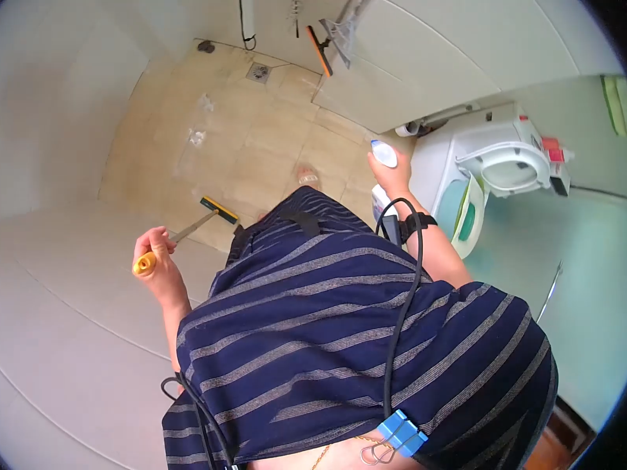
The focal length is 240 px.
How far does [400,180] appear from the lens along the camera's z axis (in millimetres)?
448

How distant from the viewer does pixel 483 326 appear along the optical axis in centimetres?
15.5

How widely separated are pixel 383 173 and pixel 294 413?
1.394ft

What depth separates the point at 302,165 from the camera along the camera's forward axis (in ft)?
4.075

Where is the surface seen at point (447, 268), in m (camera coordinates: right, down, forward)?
(0.220, 0.055, 0.348)

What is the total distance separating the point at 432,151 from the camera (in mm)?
1180

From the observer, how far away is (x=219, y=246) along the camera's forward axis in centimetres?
119.6

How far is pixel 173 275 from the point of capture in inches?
11.72

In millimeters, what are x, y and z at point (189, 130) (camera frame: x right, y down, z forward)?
(-662, -571, 1087)

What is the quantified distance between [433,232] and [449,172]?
0.787 meters

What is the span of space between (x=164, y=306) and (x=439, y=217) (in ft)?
3.543

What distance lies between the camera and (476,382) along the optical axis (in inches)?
4.76

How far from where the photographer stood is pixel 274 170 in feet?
4.006

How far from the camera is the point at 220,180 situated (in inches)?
46.01

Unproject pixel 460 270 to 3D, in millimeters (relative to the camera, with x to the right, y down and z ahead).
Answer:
(247, 59, 346)
